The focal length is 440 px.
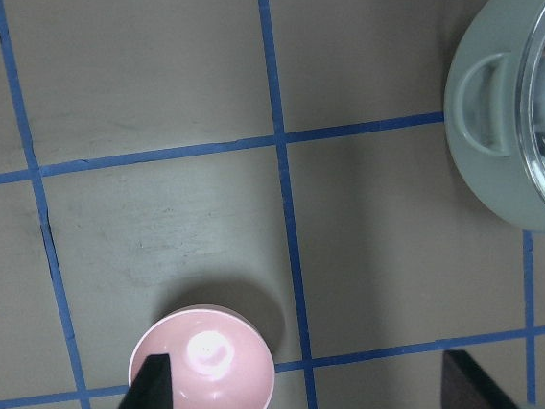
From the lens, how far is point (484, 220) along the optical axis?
45.1 centimetres

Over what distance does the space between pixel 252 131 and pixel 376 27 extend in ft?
0.496

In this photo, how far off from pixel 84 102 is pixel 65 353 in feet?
0.849

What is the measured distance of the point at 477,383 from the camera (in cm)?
12.3

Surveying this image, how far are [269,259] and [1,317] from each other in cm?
28.0

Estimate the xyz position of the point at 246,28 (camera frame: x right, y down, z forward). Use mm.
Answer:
(-25, -164, 412)

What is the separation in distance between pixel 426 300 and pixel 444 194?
112mm

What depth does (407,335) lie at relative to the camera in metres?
0.470

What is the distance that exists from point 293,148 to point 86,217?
215mm

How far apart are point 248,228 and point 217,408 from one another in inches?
7.25

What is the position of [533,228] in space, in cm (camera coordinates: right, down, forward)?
(21.6, 2.0, 36.8)

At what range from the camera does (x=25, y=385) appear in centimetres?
46.6

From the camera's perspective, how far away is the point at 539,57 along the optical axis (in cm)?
29.8

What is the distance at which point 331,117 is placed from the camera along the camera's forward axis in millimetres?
429

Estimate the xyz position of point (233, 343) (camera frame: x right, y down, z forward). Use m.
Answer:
(-0.040, 0.141, 0.454)

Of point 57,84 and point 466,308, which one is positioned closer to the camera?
point 57,84

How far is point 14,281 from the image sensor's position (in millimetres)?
446

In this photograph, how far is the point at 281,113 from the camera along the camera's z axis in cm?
42.7

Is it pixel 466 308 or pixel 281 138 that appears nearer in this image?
pixel 281 138

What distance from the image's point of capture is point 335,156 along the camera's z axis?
0.435 metres
